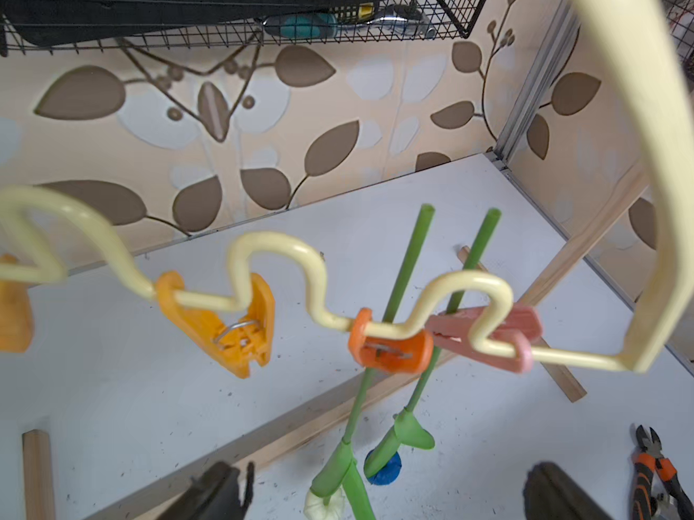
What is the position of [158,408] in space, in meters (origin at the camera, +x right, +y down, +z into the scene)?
(-0.217, 0.164, 0.433)

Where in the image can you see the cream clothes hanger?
[669,183]

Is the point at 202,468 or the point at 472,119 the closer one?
the point at 202,468

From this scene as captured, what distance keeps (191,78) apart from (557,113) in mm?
653

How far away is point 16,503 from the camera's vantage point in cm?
37.7

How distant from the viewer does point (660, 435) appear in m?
0.435

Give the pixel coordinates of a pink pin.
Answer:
(510,352)

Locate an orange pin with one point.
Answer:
[390, 347]

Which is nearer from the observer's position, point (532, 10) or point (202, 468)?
point (202, 468)

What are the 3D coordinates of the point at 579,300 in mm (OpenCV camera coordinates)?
(398, 65, 560)

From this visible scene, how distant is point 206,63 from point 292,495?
467 millimetres

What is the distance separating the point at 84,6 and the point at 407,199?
1.679 feet

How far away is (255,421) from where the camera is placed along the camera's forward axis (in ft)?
1.406

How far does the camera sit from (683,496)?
37.8 cm

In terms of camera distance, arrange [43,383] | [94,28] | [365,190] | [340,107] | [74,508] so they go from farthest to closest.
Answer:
[365,190]
[340,107]
[43,383]
[74,508]
[94,28]

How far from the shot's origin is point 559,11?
1.957 ft

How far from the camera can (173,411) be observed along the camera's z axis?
1.417 feet

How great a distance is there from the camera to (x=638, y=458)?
0.407 m

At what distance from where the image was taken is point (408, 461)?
1.332ft

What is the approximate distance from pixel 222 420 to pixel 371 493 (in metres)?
0.191
